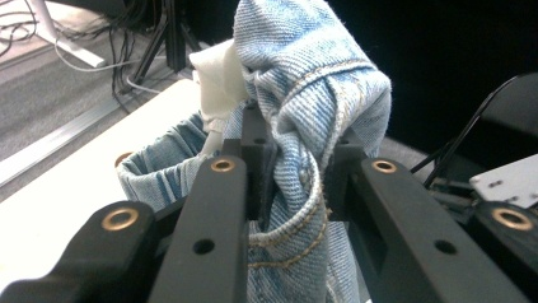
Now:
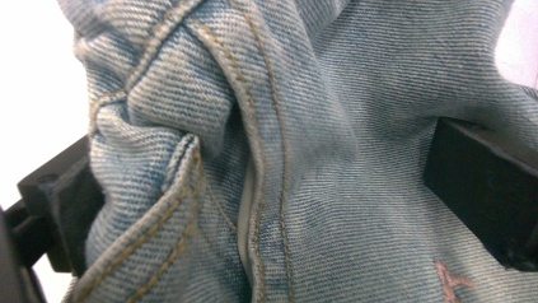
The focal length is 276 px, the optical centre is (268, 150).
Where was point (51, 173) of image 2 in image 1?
on the gripper
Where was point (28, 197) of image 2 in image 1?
on the gripper
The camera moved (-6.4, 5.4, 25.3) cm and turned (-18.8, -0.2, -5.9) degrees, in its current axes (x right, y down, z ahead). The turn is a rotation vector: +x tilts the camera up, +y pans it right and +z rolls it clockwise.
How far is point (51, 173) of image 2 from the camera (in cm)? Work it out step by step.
In image 1: it moves with the camera, so can't triangulate
Estimated depth ≈ 5.5 cm
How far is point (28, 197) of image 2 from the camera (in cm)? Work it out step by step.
In image 1: it moves with the camera, so can't triangulate
Estimated depth ≈ 5.1 cm
